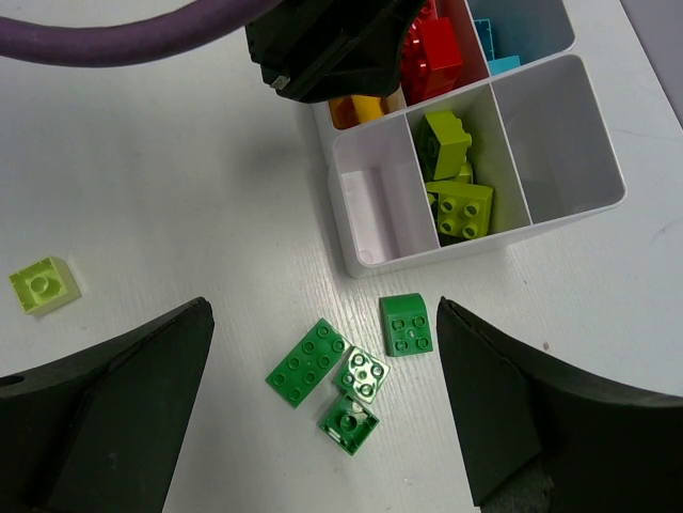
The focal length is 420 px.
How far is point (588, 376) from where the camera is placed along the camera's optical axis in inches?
3.26

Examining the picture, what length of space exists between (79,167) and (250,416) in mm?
243

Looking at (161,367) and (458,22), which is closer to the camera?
(161,367)

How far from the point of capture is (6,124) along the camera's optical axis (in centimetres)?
33.9

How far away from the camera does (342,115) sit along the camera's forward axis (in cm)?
30.2

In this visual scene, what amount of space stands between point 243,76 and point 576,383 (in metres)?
0.370

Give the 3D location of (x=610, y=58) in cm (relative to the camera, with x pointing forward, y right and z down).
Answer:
(40.9, 26.7, -20.2)

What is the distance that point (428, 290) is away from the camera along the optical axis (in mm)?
347

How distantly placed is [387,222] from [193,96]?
200 millimetres

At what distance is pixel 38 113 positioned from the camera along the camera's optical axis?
34.4 centimetres

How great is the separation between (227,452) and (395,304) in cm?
16.8

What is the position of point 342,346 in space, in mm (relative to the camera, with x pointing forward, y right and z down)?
(321, 0, 64)

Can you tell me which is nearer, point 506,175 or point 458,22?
point 506,175

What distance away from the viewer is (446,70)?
24.2 cm

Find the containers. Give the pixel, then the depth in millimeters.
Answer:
(555, 128), 271 millimeters

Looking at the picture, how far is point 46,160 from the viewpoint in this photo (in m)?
0.337

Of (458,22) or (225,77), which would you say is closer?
(458,22)

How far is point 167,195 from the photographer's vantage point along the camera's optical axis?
341 millimetres
